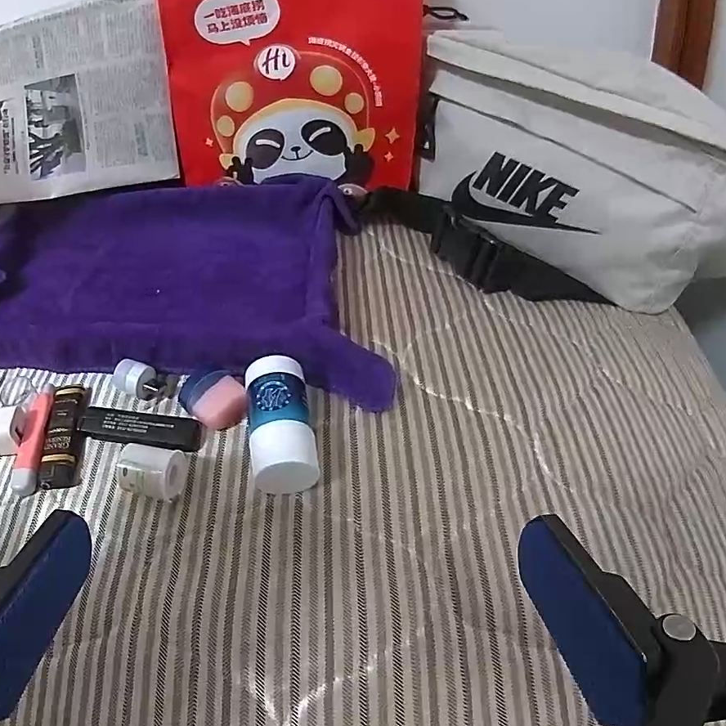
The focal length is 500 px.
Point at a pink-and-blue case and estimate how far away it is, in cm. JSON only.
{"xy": [212, 400], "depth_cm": 30.3}
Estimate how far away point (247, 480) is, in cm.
28.3
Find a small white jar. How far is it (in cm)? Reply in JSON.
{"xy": [153, 470], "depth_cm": 25.8}
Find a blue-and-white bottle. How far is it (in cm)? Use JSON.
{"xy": [281, 423], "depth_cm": 26.7}
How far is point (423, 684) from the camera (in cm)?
19.9
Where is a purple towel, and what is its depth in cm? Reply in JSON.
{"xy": [157, 281], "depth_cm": 41.0}
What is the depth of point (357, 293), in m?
0.40
